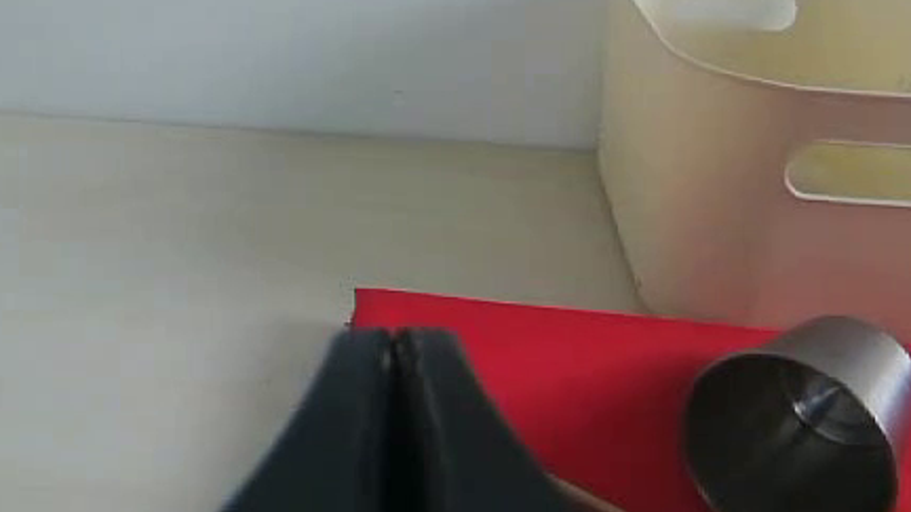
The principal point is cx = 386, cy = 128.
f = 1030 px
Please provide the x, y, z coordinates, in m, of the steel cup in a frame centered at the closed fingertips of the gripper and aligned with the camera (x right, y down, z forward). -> (0.163, 0.087, 0.295)
